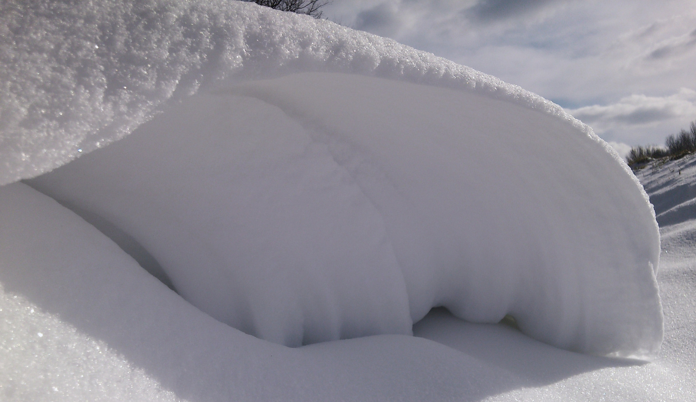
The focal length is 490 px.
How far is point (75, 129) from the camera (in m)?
0.606
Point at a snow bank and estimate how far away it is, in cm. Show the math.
Location: (378, 214)
Opposite edges: (32, 179), (656, 253)
Span in the image = sqrt((656 - 32)**2 + (253 - 179)**2) = 628 px
True span ~ 130.0 cm
Distance from the camera = focal length * true span / span in the image = 490 * 130.0 / 628 = 101.4 cm
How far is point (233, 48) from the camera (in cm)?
70.3
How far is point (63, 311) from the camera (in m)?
0.625
